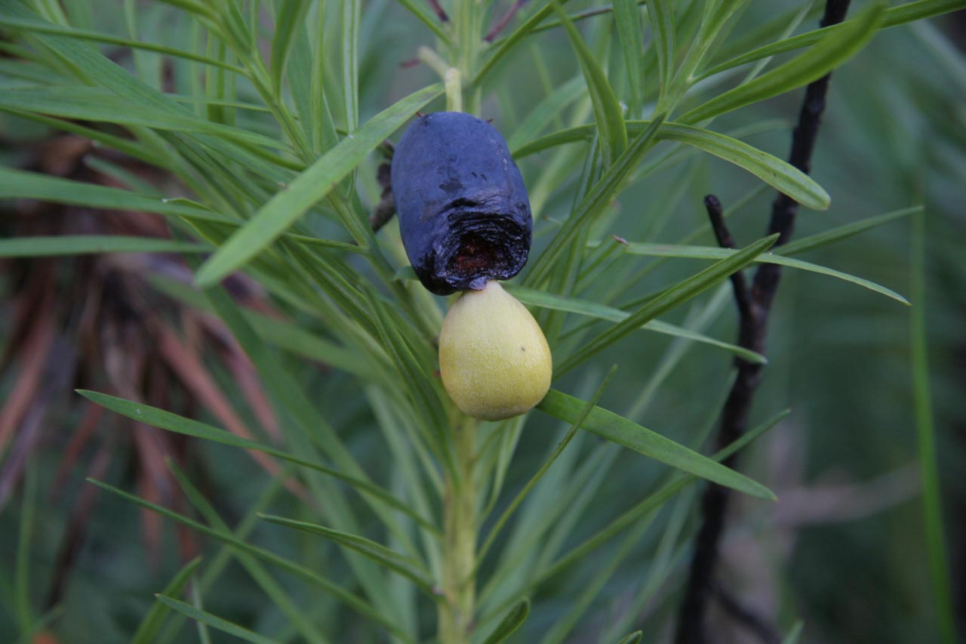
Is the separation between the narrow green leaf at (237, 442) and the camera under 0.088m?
No.
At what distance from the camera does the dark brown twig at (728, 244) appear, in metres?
The camera is 0.187m from the dark brown twig at (728, 244).
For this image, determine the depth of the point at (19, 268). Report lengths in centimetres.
Somewhere near 26.6cm.
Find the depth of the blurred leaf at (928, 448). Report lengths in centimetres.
Around 21.6cm.
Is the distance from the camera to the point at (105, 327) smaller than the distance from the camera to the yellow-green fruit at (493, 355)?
No.
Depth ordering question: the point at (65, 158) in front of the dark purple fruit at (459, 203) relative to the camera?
No.
